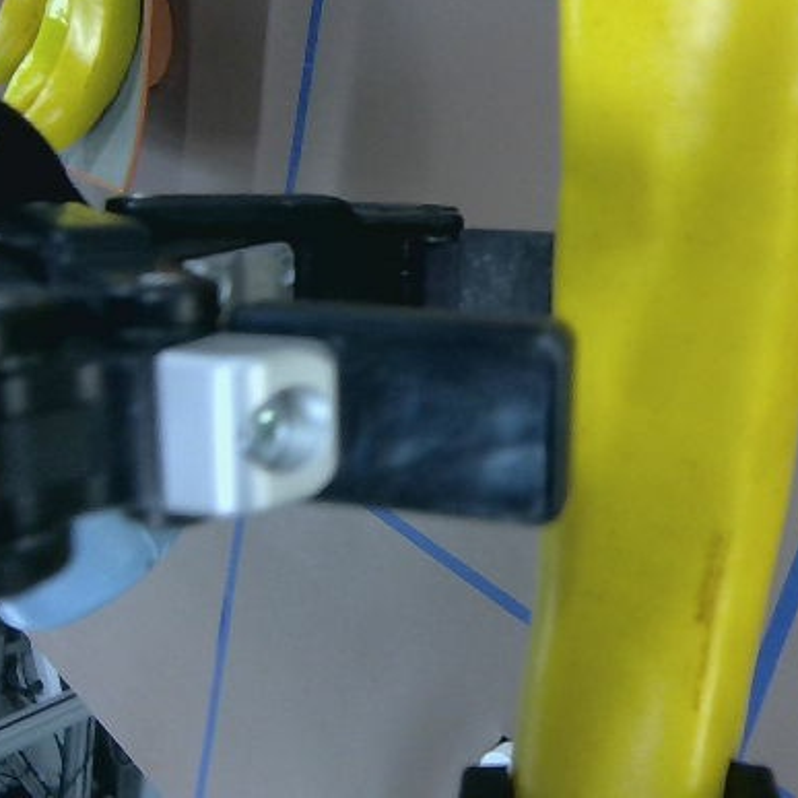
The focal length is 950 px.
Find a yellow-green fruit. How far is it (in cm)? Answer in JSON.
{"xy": [89, 71], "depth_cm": 65.5}
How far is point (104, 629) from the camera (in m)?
0.889
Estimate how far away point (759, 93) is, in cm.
12.0
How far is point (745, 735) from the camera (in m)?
0.478
